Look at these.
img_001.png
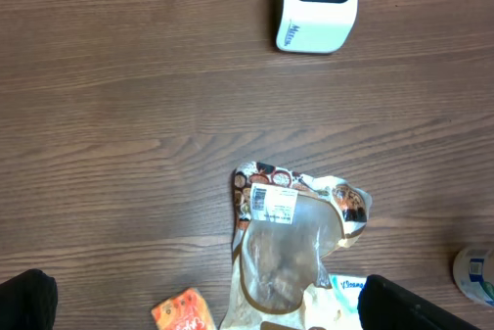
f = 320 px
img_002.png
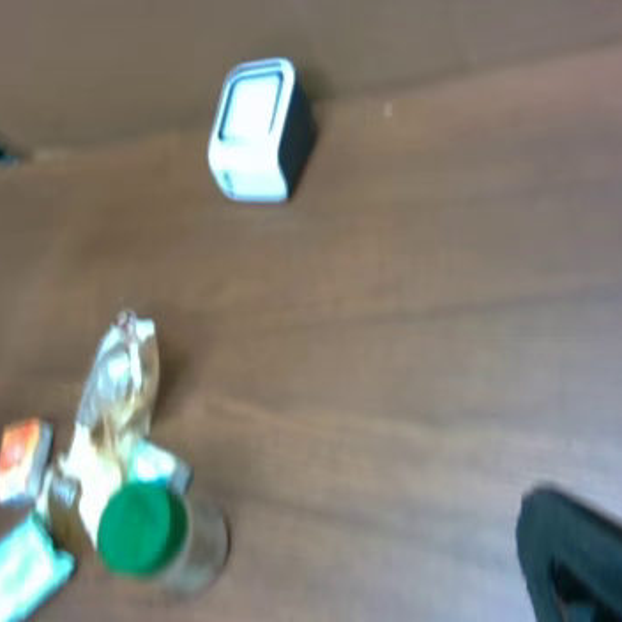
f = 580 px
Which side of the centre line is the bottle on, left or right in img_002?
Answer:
Left
